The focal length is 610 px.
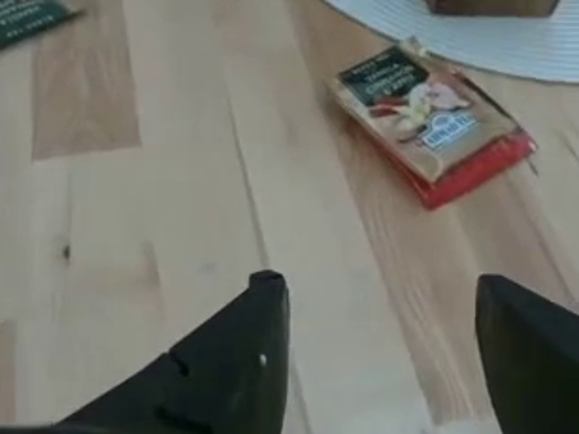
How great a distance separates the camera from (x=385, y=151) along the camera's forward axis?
11.18 inches

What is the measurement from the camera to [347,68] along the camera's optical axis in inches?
12.55

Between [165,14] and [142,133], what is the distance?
85mm

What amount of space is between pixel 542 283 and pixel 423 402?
0.08 metres

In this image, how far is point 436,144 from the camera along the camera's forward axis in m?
0.28

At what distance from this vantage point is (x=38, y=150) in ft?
0.89

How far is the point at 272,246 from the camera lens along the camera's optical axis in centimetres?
25.5

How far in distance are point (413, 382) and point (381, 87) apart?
14.3cm

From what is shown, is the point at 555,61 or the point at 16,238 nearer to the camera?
the point at 16,238

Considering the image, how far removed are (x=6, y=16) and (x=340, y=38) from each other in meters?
0.17

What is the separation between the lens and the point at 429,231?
0.27 m

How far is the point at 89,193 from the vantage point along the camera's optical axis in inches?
10.32

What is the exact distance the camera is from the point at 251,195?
0.27 metres

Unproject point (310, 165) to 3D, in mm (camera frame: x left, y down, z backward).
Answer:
(-10, -24, -281)

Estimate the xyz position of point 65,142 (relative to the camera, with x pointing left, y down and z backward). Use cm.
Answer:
(9.9, -3.3, -27.5)

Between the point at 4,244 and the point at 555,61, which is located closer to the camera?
the point at 4,244

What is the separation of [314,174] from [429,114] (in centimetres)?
6.4

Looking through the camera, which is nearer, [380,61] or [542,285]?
[542,285]

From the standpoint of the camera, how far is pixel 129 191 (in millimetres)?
264

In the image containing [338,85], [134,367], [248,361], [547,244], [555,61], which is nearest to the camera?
[248,361]

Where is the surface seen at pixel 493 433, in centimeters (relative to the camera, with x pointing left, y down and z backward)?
(-7.4, 7.8, -21.9)

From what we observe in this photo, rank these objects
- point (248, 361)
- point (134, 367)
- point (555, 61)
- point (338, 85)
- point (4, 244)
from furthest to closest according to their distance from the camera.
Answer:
1. point (555, 61)
2. point (338, 85)
3. point (4, 244)
4. point (134, 367)
5. point (248, 361)

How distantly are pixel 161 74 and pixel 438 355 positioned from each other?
186 mm
